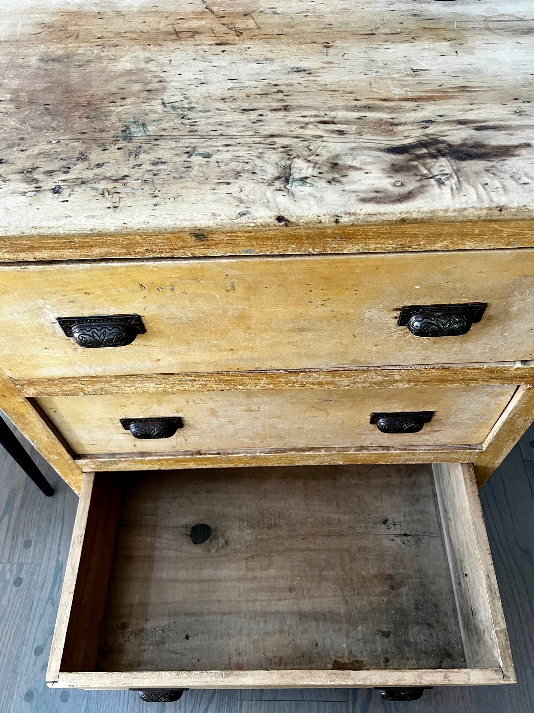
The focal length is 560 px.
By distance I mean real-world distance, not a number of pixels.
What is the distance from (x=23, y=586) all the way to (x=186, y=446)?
51cm

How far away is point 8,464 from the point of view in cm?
126

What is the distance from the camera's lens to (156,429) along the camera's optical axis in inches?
31.9

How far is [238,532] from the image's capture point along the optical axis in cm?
104

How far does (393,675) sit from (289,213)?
0.62 meters

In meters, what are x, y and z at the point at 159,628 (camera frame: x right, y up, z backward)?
(-0.18, -0.45, -0.94)

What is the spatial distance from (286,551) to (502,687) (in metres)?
0.44

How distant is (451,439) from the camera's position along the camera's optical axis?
0.88 metres

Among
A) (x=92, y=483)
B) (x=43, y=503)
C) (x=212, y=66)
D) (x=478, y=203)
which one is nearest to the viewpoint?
(x=478, y=203)

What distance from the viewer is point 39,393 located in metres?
0.74

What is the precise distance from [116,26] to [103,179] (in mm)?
306

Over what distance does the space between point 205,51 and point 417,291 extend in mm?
398

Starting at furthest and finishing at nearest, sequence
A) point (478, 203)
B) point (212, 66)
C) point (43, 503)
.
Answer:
point (43, 503)
point (212, 66)
point (478, 203)

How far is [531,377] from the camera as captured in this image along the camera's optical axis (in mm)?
730

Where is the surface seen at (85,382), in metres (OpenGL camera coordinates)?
(-0.24, -0.03, -0.73)

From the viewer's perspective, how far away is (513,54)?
26.5 inches

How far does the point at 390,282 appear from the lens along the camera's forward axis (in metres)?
0.60

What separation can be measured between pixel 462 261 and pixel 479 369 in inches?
7.6

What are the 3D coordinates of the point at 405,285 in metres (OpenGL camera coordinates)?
(0.15, 0.08, -0.60)

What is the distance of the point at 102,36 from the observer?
2.36ft

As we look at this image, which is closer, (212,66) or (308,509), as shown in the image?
(212,66)

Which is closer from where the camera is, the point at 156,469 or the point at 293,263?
the point at 293,263
